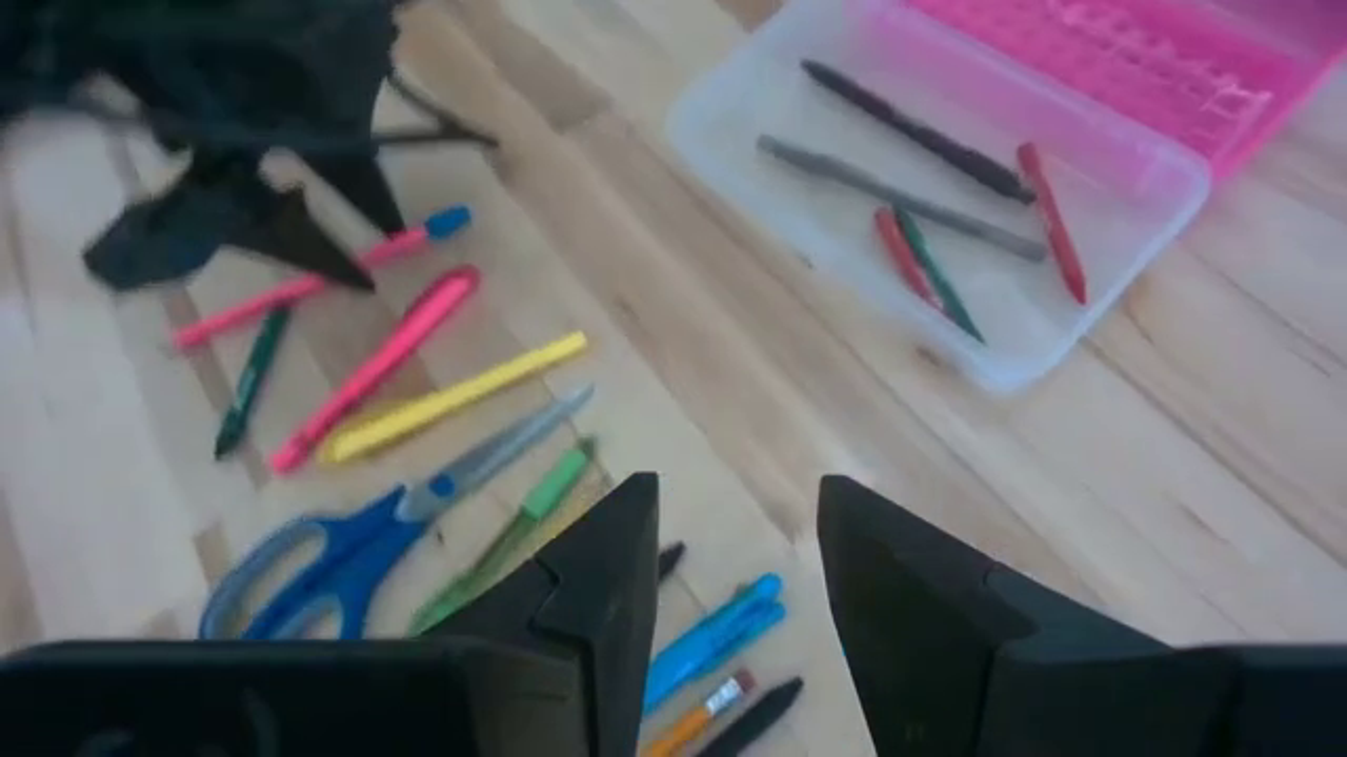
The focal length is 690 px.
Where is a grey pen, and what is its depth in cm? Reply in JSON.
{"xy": [811, 160], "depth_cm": 35.6}
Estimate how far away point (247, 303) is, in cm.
37.1
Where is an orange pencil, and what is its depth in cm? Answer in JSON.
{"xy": [695, 722], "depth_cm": 25.7}
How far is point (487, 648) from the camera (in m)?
0.036
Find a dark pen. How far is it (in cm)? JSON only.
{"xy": [960, 156], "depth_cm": 33.7}
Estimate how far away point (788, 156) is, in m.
0.361
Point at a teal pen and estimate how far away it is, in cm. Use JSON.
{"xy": [274, 326], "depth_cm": 36.3}
